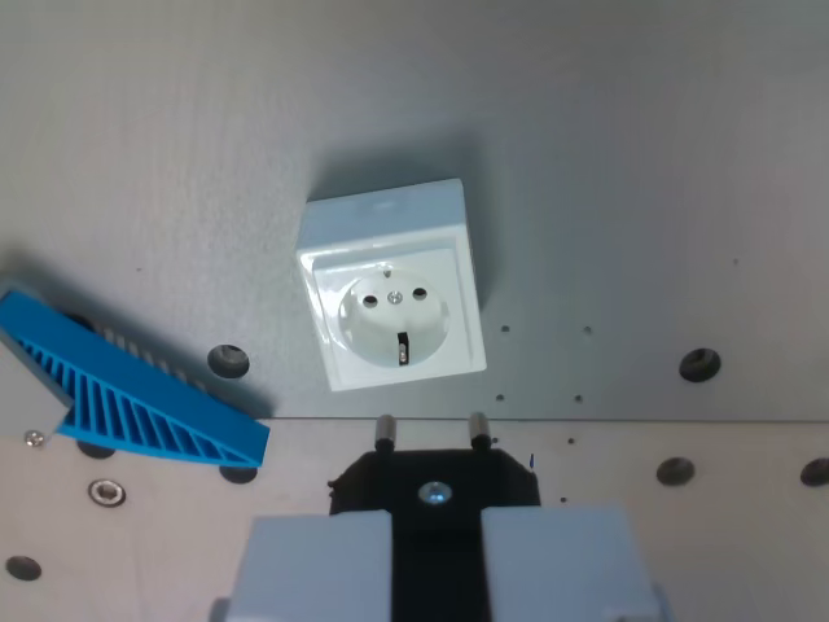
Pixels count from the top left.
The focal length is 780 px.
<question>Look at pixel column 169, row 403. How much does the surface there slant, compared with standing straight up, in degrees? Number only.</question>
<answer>2</answer>
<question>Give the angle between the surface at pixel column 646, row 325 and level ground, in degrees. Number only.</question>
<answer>0</answer>
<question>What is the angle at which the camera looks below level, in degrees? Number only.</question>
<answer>61</answer>
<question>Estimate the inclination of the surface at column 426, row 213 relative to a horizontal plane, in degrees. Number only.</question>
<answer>88</answer>
